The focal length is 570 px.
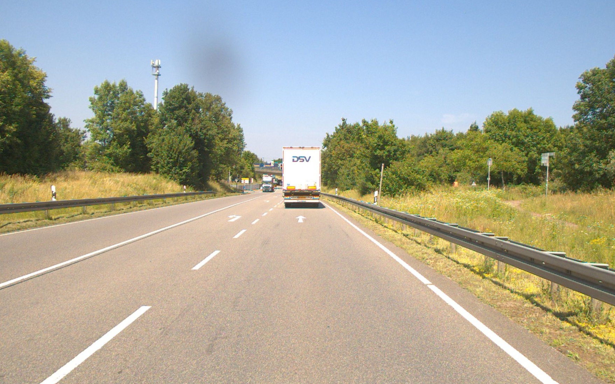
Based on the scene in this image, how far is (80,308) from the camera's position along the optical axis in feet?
22.7

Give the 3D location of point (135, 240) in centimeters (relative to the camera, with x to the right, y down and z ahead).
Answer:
(-454, 123, 1512)

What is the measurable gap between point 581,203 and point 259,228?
15502 mm

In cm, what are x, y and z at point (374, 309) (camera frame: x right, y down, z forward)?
(82, 138, 694)

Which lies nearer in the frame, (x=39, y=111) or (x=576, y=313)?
(x=576, y=313)

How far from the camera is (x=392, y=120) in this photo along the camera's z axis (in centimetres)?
5624

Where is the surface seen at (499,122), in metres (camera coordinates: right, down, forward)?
(21.94, -7.52, 64.13)

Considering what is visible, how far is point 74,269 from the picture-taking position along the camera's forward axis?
997 centimetres

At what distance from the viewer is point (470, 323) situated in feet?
20.6

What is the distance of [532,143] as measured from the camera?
6133 cm

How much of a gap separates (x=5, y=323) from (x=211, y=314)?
2.20 m

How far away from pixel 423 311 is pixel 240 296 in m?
2.52

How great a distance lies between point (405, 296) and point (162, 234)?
10.8 m

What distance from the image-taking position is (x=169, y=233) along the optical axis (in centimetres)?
1717

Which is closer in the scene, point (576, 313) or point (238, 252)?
point (576, 313)

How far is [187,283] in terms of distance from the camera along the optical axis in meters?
8.77

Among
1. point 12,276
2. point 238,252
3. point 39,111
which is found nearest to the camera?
point 12,276

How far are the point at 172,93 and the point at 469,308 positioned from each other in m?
70.0

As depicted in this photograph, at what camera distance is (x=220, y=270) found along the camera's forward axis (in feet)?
33.1

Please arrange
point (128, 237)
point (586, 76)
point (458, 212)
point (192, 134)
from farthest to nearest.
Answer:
point (192, 134) > point (586, 76) > point (458, 212) > point (128, 237)

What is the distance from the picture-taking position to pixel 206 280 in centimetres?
906

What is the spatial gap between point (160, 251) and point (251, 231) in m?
6.13

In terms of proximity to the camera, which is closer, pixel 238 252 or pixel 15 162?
pixel 238 252
